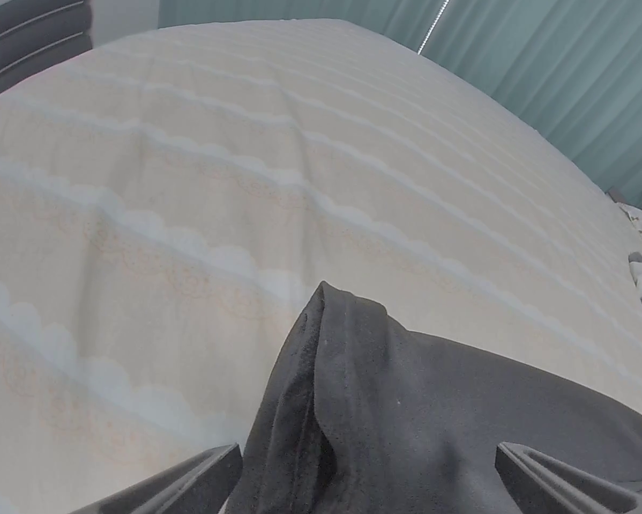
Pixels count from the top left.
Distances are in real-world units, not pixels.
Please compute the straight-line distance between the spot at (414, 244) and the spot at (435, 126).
About 0.272m
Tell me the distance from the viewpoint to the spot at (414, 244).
About 0.194m
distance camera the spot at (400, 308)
About 0.154m
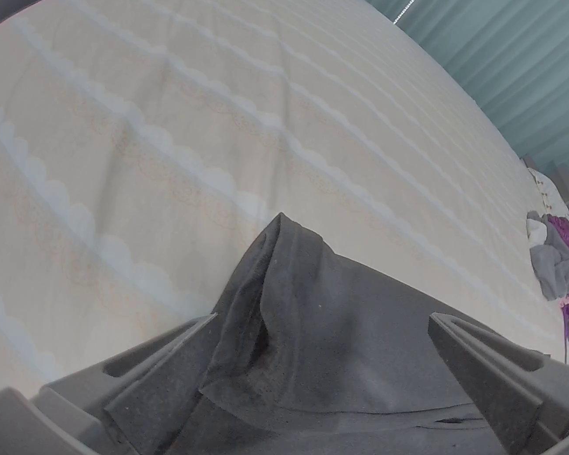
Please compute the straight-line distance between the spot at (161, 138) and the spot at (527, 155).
About 2.068m
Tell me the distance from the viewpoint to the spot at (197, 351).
About 0.081m
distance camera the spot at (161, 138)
About 0.152m
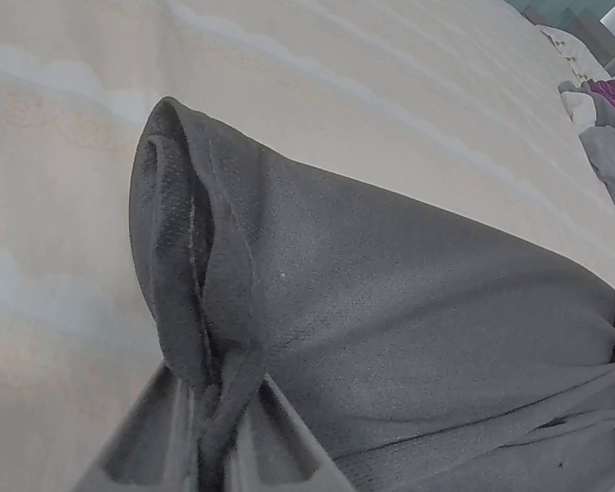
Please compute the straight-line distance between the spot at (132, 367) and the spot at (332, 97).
About 0.155m
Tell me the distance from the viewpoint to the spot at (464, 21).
About 0.412m
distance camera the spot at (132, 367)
About 0.079m
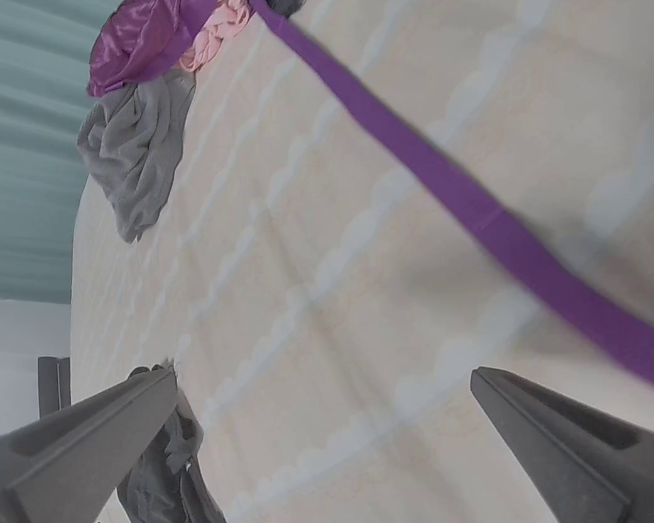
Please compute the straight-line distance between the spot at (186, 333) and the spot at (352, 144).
About 0.231m
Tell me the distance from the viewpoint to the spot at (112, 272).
About 0.555m
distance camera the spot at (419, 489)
About 0.129m
